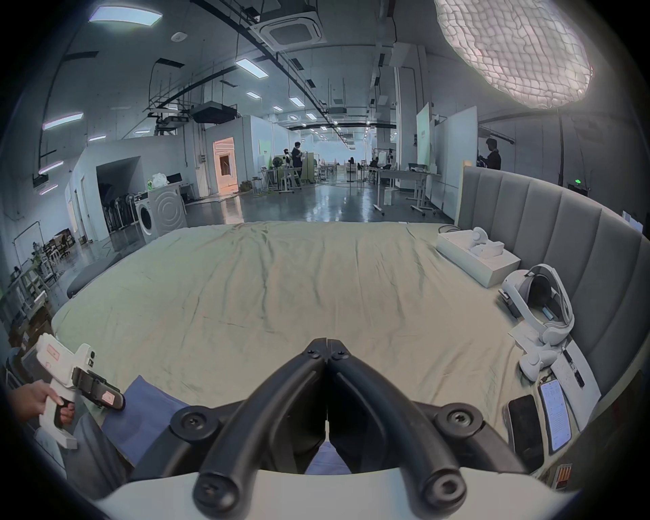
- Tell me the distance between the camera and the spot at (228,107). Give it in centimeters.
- 498 cm.
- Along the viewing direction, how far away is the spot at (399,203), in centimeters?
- 392 cm.
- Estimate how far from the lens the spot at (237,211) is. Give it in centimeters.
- 389 cm.
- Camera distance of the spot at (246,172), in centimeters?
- 638 cm.
